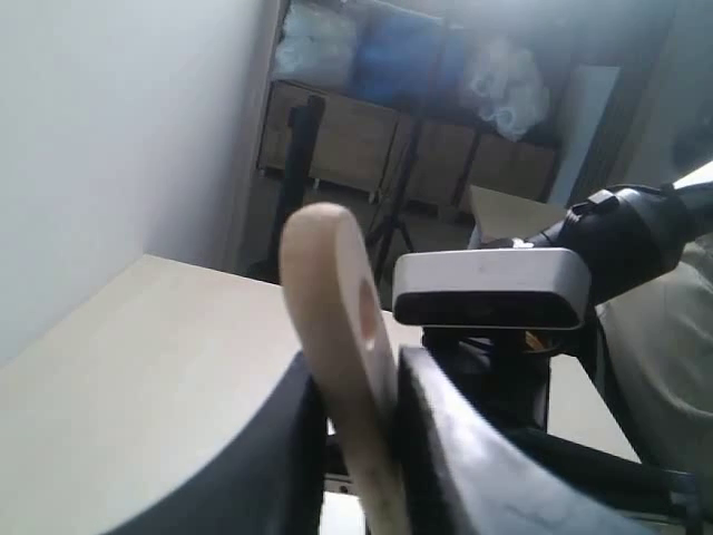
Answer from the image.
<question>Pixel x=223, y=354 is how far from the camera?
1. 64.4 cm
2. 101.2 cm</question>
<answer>1</answer>
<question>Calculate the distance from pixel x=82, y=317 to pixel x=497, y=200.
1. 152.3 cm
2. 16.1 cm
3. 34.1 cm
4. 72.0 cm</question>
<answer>1</answer>
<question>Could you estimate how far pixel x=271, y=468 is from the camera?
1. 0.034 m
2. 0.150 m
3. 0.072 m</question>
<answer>3</answer>
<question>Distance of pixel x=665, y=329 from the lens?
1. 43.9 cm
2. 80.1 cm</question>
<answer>2</answer>
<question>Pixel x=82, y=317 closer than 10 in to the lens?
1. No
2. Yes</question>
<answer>1</answer>
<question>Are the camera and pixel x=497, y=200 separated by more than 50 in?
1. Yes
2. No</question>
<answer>1</answer>
